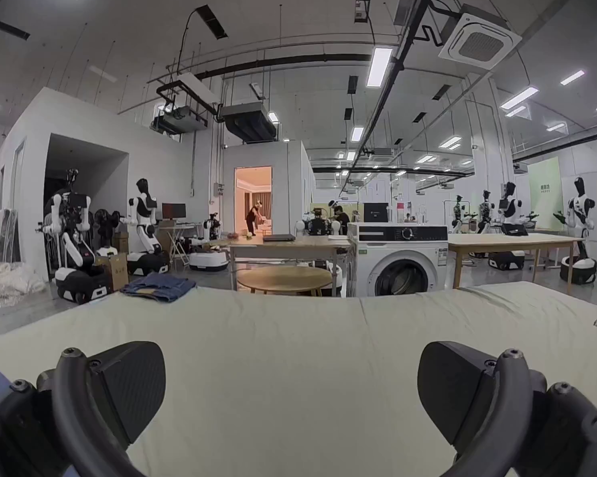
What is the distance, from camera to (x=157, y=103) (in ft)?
15.301

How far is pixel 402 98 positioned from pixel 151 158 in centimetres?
808.8

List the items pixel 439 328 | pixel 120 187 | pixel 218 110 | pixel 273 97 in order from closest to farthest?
pixel 439 328 → pixel 120 187 → pixel 218 110 → pixel 273 97

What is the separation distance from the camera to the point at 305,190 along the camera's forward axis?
6.929 metres

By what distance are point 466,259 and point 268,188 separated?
560.7 centimetres

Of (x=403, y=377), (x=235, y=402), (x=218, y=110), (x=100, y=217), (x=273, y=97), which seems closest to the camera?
(x=235, y=402)

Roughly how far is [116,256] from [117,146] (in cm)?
271.8

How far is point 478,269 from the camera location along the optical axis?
3.260m

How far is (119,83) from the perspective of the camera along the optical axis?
4251 millimetres

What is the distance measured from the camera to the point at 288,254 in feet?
4.814

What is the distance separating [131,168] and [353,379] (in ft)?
17.364

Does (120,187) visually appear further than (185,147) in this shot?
No

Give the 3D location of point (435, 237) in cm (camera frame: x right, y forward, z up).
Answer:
(81.8, 121.4, 0.1)

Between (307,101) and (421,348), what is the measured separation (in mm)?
8462

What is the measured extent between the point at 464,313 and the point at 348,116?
9.219m

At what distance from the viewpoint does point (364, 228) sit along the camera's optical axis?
127.6cm

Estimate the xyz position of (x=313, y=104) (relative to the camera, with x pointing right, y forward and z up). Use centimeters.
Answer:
(59.2, 743.6, 488.7)

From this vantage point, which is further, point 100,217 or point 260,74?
point 260,74

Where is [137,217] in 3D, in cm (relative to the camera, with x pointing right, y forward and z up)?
(-250.6, 297.7, 32.1)

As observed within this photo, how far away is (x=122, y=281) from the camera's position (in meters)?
2.353

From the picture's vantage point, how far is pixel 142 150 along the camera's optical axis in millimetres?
4084

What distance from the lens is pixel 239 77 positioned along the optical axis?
5.558 m
